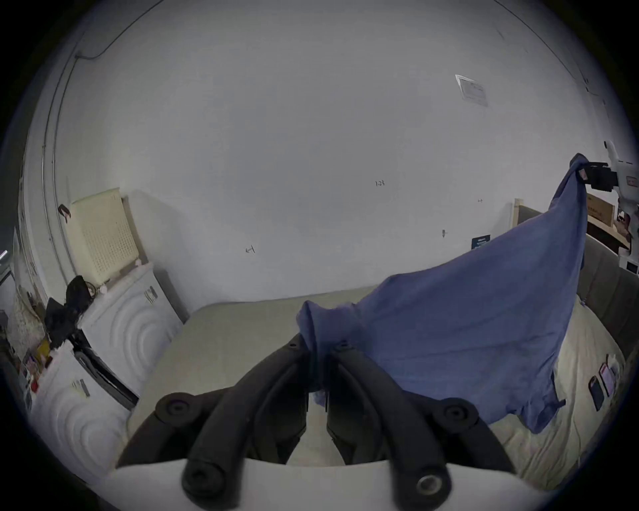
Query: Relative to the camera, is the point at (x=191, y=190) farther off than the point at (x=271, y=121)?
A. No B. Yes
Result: B. Yes
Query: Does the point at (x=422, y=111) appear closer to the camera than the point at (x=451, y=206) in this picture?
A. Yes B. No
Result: A. Yes
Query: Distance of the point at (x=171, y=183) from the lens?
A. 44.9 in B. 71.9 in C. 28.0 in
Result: C. 28.0 in
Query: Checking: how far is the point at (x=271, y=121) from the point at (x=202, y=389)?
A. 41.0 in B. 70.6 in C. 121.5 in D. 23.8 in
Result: A. 41.0 in
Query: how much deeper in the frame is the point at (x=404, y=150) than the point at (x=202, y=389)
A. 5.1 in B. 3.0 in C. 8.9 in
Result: C. 8.9 in
